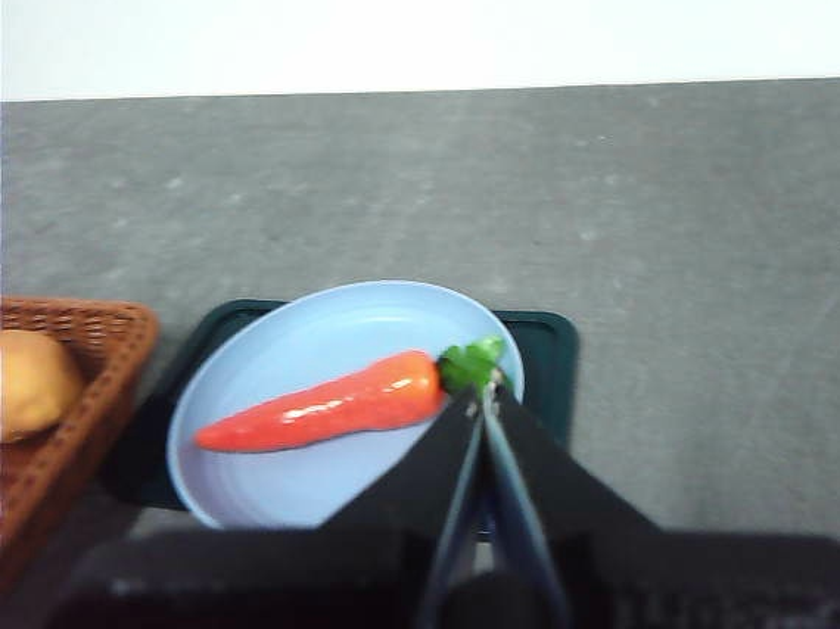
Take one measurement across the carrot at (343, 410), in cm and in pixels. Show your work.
True size ≈ 12.3 cm
Endpoints: (230, 452), (438, 376)
Size in pixels = √((438 − 230)² + (452 − 376)²) = 221 px
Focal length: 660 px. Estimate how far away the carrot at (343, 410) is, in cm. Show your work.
Distance = focal length × true size / size in pixels = 660 × 12.3 / 221 = 36.7 cm
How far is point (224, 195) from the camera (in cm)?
62.8
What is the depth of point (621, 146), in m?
0.626
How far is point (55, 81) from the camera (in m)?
0.837
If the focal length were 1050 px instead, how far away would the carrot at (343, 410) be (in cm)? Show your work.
Distance = focal length × true size / size in pixels = 1050 × 12.3 / 221 = 58.4 cm
